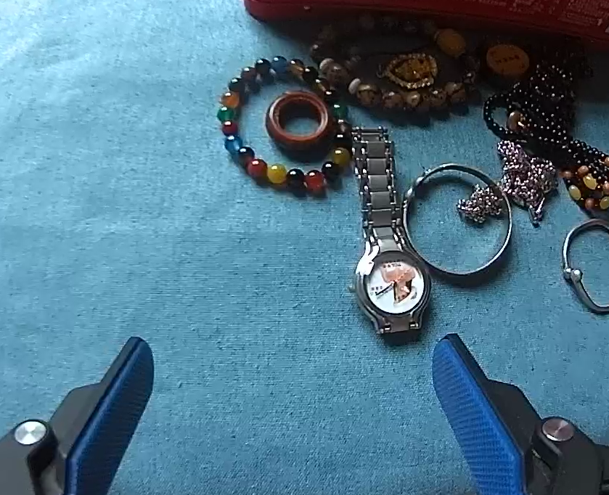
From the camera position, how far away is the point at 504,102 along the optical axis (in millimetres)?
202

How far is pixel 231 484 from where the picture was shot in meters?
0.149

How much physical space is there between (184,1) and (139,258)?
0.145m

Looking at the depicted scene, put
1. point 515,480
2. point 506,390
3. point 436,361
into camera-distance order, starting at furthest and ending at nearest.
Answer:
1. point 436,361
2. point 506,390
3. point 515,480

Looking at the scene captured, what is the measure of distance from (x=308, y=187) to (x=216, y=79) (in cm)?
7.1

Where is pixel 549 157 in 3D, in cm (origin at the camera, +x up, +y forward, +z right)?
(4.3, 19.3, 12.2)

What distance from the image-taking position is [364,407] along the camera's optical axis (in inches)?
6.33

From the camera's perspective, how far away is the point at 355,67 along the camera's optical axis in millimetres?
192

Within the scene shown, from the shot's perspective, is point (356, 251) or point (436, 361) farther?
point (356, 251)

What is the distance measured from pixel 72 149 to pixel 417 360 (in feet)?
0.581

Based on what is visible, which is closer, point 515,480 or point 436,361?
point 515,480

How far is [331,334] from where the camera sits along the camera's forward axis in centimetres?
16.9

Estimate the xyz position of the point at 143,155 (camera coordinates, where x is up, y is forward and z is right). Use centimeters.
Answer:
(4.0, 18.5, -7.1)

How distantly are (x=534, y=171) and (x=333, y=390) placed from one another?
131mm

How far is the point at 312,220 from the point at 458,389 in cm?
10.0

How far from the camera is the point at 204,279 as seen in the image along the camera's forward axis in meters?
0.171

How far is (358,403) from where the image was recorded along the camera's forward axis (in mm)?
161

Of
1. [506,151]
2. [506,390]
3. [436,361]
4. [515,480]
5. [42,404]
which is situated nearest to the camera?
[515,480]

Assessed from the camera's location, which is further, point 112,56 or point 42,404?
point 112,56

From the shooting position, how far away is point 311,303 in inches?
6.77

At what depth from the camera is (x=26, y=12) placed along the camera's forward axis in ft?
0.678

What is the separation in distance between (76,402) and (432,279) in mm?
140

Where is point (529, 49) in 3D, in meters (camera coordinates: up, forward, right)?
(0.110, 0.211, 0.128)
